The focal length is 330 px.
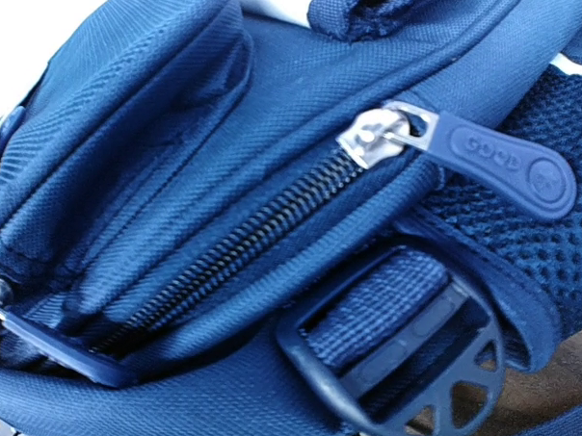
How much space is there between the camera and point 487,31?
7.5 centimetres

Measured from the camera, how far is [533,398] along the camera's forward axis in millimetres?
90

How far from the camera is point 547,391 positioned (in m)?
0.088

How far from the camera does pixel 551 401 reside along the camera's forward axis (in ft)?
0.280

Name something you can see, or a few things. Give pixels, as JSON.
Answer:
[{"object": "dark plastic buckle", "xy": [405, 369]}, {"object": "silver slider", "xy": [378, 138]}]
